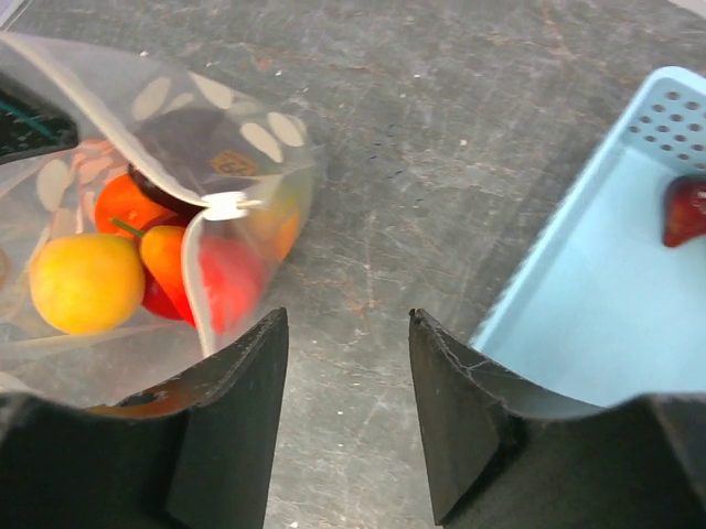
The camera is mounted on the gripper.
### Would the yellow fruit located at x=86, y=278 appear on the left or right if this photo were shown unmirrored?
Left.

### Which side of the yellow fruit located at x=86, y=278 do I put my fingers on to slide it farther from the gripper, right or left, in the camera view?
Right.

